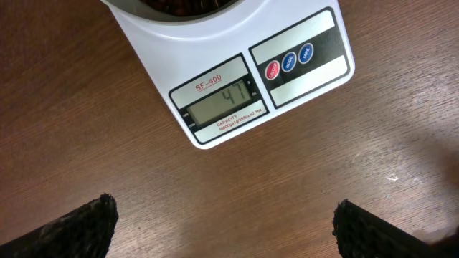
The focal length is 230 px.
**how much further forward from fingertips to the white scale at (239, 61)
I need it in centimetres. No need to be exact.**
12 cm.

**how much do we translate the arm in the plane normal to the approach direction to target the white scale
I need it in centimetres. No need to be exact.**
1 cm to the right, 4 cm up.

